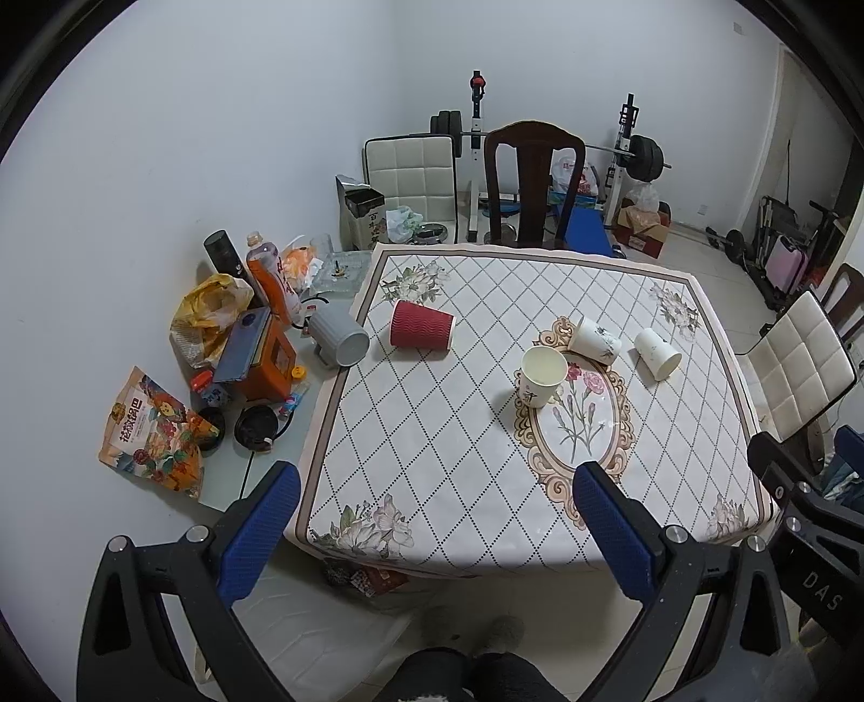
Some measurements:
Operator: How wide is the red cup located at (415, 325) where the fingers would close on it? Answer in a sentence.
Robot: The width across the red cup located at (415, 325) works out to 72 mm.
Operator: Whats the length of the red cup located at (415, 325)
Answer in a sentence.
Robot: The estimated length of the red cup located at (415, 325) is 108 mm.
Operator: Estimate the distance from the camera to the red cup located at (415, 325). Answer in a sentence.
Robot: The range from the camera to the red cup located at (415, 325) is 571 mm.
